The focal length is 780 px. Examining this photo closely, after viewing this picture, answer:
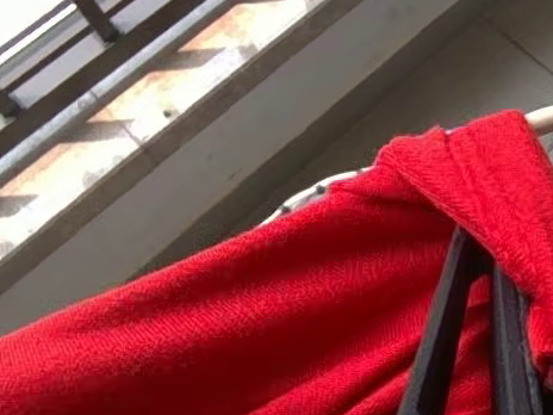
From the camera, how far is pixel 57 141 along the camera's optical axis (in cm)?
94.9

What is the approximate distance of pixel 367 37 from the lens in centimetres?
104.9

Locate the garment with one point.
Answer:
[173,400]

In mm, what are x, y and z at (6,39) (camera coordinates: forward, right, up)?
(915, -275, 176)

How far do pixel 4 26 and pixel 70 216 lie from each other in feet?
0.685

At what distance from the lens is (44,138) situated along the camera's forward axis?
0.941 metres

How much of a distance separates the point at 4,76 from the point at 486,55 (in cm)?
66.5

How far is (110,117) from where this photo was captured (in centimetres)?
94.6

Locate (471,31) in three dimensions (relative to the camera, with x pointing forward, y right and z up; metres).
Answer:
(1.203, 0.308, 0.281)

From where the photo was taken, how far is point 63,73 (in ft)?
2.985

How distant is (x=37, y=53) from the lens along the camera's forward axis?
0.928 meters

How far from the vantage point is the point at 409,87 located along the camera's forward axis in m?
1.190

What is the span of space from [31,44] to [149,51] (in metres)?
0.121

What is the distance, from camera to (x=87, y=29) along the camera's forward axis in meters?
0.925

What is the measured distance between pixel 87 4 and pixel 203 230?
0.368 m
